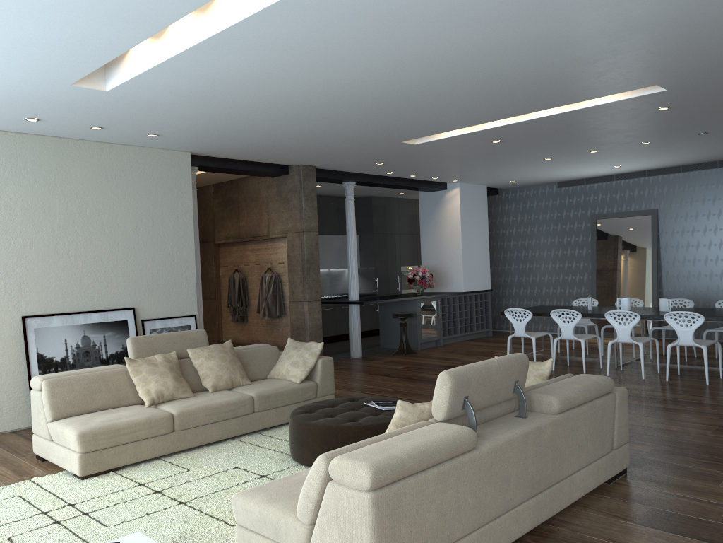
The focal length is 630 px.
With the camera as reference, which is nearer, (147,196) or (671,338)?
(147,196)

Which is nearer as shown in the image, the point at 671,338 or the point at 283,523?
the point at 283,523

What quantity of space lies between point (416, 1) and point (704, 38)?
7.42 feet

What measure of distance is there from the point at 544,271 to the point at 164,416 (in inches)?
366

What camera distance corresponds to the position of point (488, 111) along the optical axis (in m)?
6.29

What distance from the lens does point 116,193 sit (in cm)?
705

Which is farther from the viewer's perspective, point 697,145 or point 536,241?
point 536,241

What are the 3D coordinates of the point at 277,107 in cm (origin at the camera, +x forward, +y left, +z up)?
(578, 78, 152)

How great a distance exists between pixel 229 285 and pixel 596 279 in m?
6.73

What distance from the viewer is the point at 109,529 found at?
3.66 metres

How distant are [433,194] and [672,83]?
6792mm

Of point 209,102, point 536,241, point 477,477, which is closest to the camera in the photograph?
point 477,477

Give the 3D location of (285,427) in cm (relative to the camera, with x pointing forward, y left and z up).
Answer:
(585, 71, -145)

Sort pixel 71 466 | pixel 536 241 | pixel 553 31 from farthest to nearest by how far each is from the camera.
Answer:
pixel 536 241 → pixel 71 466 → pixel 553 31

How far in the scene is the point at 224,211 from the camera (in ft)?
34.2

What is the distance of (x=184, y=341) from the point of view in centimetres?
597

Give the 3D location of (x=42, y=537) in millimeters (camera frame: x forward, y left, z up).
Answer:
(3592, 1829, -1525)

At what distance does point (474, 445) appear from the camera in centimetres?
299

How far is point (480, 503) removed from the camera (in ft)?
9.85

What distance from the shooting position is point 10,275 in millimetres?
6258

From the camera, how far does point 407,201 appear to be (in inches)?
558

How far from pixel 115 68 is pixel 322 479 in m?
3.81

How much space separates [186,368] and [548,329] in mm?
8632
